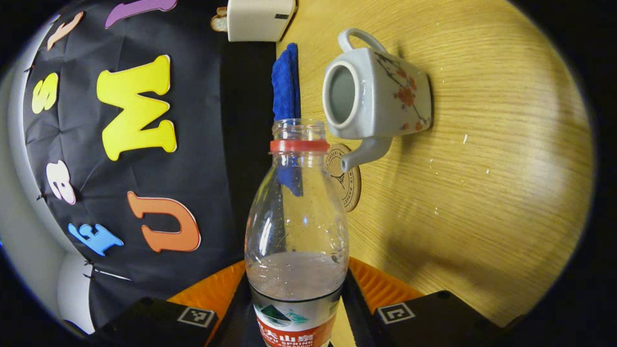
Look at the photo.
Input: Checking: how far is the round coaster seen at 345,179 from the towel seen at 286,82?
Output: Around 11.0 inches
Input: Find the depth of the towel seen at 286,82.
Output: Around 15.3 inches
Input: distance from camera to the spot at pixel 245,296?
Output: Around 3.7 inches
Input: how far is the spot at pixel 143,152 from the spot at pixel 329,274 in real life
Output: Around 27.1 inches
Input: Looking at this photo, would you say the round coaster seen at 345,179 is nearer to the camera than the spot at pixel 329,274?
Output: No
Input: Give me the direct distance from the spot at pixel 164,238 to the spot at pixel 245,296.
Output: Around 30.4 inches
